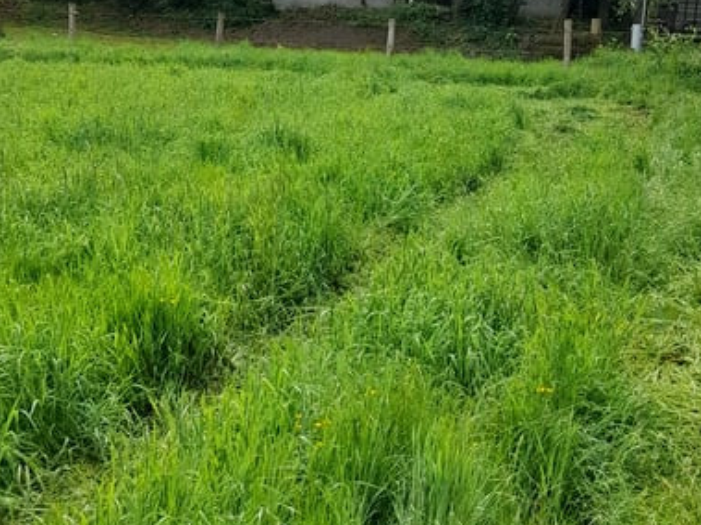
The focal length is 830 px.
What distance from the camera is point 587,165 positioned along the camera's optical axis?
739 cm

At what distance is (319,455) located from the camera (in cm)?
263

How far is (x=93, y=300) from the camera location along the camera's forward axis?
371 centimetres

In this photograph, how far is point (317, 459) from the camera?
104 inches

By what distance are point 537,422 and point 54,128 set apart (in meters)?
6.29

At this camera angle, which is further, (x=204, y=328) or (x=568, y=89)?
(x=568, y=89)

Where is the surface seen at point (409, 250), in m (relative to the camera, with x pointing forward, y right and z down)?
(4.91, 0.35, -0.08)

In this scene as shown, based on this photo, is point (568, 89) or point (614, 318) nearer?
point (614, 318)

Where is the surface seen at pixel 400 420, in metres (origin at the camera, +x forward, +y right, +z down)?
(2.86, 0.17, 0.53)

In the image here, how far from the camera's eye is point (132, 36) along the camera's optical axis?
24856 mm

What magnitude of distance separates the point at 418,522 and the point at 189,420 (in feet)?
2.98

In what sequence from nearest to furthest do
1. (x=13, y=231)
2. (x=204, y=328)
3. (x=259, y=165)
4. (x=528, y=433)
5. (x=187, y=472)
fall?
(x=187, y=472) → (x=528, y=433) → (x=204, y=328) → (x=13, y=231) → (x=259, y=165)

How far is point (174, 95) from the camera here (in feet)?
35.3

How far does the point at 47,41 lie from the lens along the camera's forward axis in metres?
18.1

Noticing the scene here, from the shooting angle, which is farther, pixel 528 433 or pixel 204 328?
pixel 204 328

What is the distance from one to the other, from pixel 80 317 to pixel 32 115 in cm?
577

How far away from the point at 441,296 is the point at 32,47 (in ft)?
49.2

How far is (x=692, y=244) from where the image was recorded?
217 inches

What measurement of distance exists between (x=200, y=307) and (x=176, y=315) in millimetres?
207

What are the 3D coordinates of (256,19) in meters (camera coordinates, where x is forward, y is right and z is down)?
(27.76, -3.19, -8.24)

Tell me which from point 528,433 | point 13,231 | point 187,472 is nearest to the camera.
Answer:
point 187,472

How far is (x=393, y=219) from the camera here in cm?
587

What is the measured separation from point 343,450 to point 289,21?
2629cm
